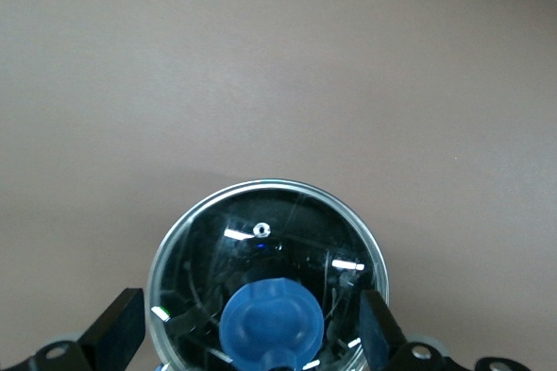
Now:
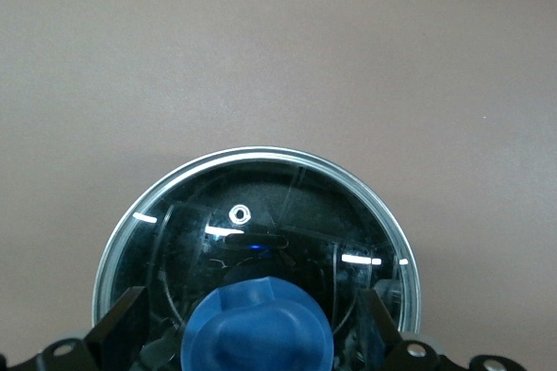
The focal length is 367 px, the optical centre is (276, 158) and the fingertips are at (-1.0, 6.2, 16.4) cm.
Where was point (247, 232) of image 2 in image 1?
[265, 241]
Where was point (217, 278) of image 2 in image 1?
[241, 273]
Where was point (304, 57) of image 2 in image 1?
[314, 98]
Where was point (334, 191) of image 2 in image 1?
[331, 215]
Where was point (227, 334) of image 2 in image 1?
[250, 315]
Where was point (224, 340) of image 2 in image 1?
[248, 319]
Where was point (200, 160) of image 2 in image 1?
[232, 188]
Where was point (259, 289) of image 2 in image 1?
[276, 286]
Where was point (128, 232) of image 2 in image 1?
[178, 235]
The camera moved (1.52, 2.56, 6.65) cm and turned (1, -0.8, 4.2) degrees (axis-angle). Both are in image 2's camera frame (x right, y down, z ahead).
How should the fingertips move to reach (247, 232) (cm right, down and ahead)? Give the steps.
In image 1: (265, 241)
Lens distortion: small
With the camera's turn undone = (265, 241) rotated by (-1, 0.8, -4.2) degrees = (276, 248)
Disparity in x = 276 - 247 = 29 px
Pixels from centre = 276 - 276 = 0 px
Depth = (focal length * move right - pixels from centre * move ahead) / disparity = (367 * 1.52 - 0 * 6.65) / 29 = (557.84 - 0) / 29 = 557.84 / 29 = 19.2 cm
Right of the camera = (x - centre x) * depth / focal length = (247 - 276) * 19.2 / 367 = -1.5 cm
Down from the camera = (y - centre y) * depth / focal length = (232 - 158) * 19.2 / 367 = 3.9 cm
From the fingertips = (right, down, depth) - fingertips = (-1.5, 3.9, 19.2) - (-1.0, 6.2, 16.4) = (-0.5, -2.3, 2.8) cm
Between the fingers? no
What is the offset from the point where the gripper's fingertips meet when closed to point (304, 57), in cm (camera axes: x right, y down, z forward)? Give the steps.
In image 1: (314, 98)
Lens distortion: small
With the camera's turn undone = (314, 98) rotated by (-1, 0.8, -4.2) degrees = (315, 102)
Disparity in y = 102 - 57 = 45 px
Pixels from centre = 102 - 158 = -56 px
Depth = (focal length * move down - pixels from centre * move ahead) / disparity = (367 * 2.56 - (-56) * 6.65) / 45 = (939.52 - (-372.4)) / 45 = 1311.92 / 45 = 29.2 cm
Right of the camera = (x - centre x) * depth / focal length = (304 - 276) * 29.2 / 367 = 2.2 cm
Down from the camera = (y - centre y) * depth / focal length = (57 - 158) * 29.2 / 367 = -8.0 cm
From the fingertips = (right, down, depth) - fingertips = (2.2, -8.0, 29.2) - (-1.0, 6.2, 16.4) = (3.2, -14.2, 12.8) cm
Between the fingers? no
